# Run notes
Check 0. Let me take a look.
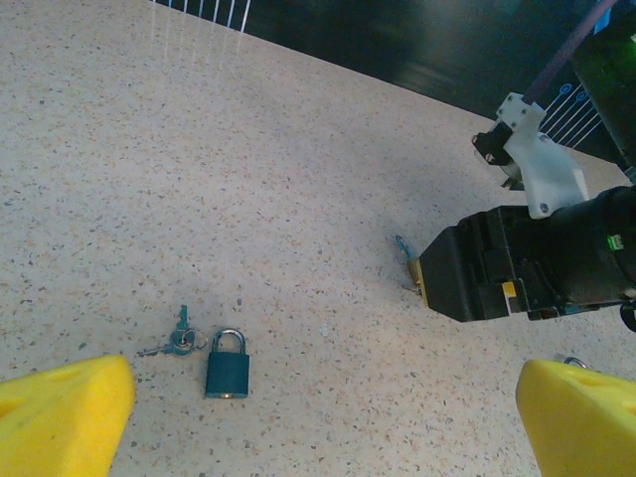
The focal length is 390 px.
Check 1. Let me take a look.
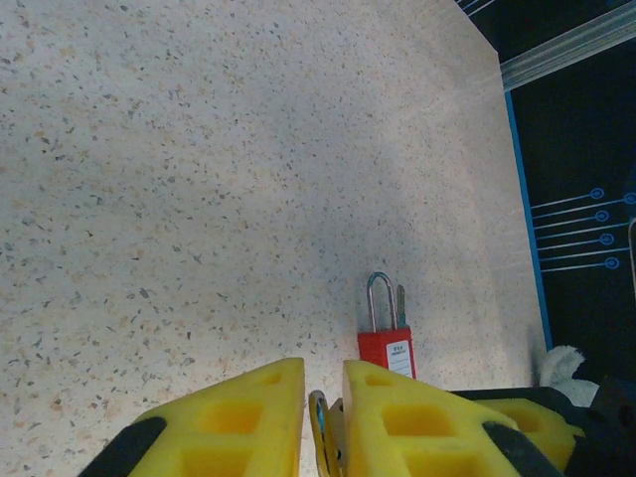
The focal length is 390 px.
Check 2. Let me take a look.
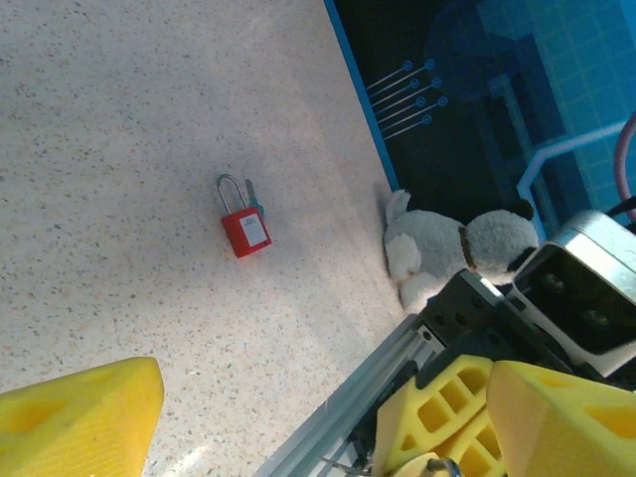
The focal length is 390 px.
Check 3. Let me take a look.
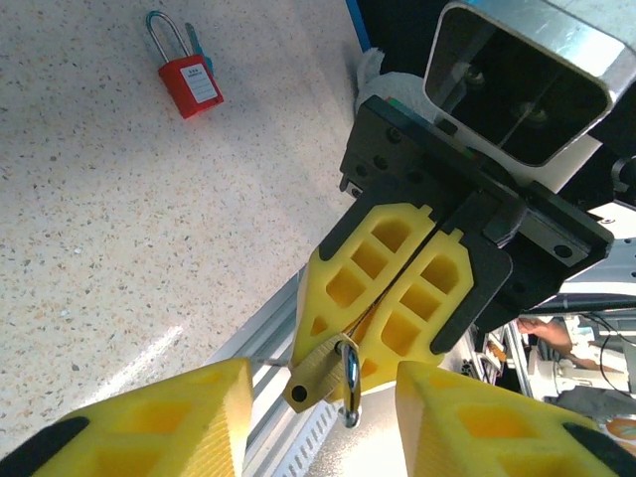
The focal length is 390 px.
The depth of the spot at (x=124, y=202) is 28.8 cm.
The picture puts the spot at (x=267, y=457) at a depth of 36.2 cm.
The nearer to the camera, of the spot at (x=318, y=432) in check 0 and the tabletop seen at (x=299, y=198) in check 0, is the spot at (x=318, y=432) in check 0.
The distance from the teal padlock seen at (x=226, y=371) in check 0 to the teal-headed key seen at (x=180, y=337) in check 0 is 3.6 cm.
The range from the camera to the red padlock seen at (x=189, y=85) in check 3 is 32.8 cm.
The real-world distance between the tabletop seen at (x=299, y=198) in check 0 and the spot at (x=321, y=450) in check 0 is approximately 20.5 cm.
